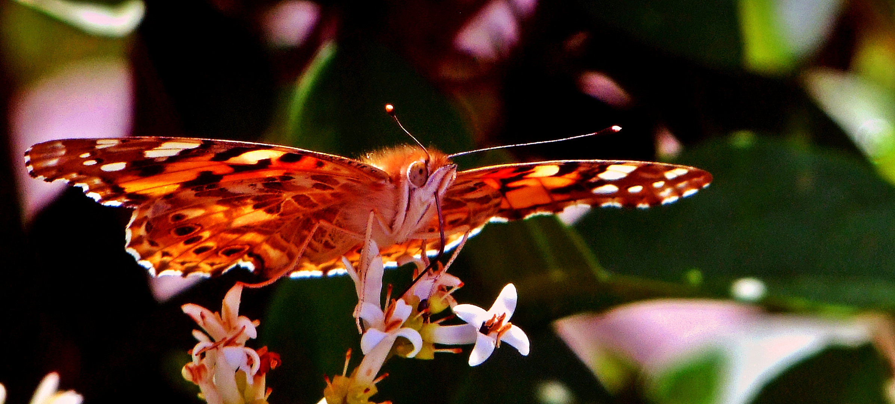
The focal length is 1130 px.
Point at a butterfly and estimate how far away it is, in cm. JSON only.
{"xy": [326, 196], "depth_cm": 9.6}
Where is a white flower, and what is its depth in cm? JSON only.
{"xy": [493, 326], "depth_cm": 8.9}
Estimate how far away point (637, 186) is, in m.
0.103
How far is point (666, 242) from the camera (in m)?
0.125
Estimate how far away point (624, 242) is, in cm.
12.7
